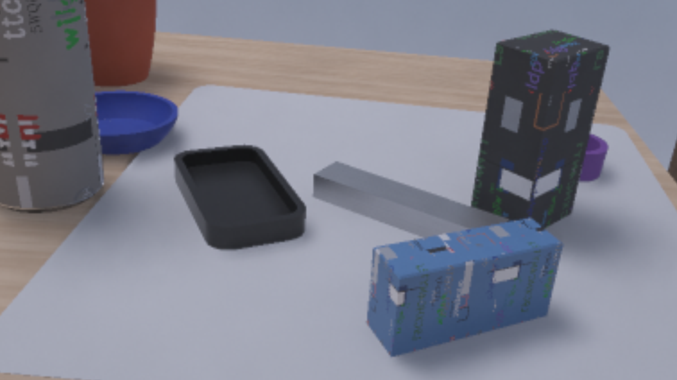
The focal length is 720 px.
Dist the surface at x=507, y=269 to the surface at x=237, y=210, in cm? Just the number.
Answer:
14.3
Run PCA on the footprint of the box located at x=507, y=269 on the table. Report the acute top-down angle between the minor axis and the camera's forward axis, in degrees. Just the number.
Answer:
23
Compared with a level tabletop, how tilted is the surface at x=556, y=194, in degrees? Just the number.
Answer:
90
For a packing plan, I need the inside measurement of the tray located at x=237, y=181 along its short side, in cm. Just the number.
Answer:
4.0
